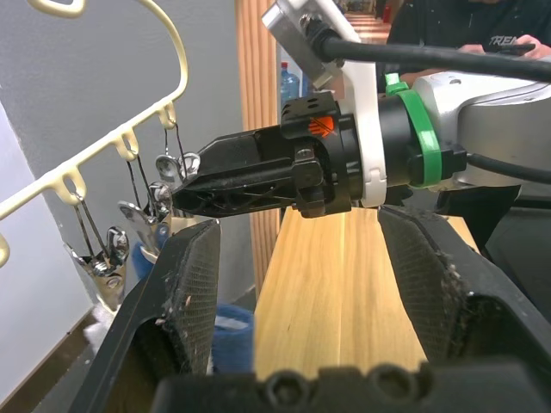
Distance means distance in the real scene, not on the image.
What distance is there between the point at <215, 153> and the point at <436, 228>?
113 mm.
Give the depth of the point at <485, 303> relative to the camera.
61 mm.
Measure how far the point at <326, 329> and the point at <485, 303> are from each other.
340 mm.
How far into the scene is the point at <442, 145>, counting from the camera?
161 mm.
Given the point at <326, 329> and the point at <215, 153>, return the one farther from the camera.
The point at <326, 329>.
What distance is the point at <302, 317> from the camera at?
388 mm.
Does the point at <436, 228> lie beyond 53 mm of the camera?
Yes.
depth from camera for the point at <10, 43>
674 mm.
